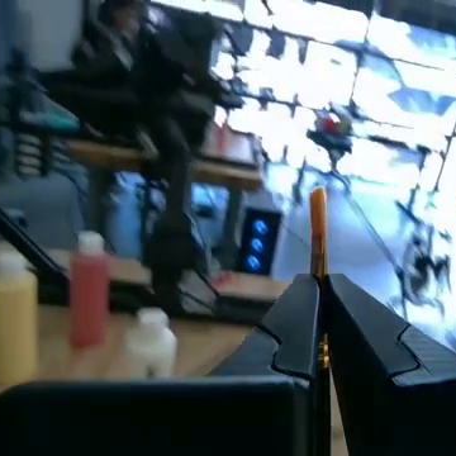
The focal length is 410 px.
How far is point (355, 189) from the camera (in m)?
4.646
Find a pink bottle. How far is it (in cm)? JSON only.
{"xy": [88, 260], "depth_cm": 54.1}
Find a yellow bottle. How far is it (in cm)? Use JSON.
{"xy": [9, 284], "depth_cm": 45.7}
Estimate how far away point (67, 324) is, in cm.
61.9
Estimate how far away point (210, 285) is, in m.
0.727
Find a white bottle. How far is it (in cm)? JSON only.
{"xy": [150, 337], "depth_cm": 40.8}
